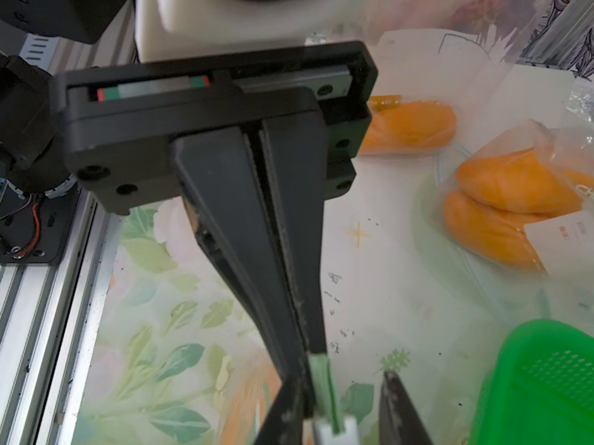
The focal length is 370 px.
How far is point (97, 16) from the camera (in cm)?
17.4
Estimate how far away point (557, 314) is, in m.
0.455
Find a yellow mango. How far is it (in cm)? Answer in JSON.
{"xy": [413, 127], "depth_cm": 46.9}
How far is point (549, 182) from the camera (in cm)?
38.5
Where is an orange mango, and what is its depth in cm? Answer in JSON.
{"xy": [483, 228], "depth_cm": 43.3}
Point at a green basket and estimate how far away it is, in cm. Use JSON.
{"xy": [583, 421], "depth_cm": 40.1}
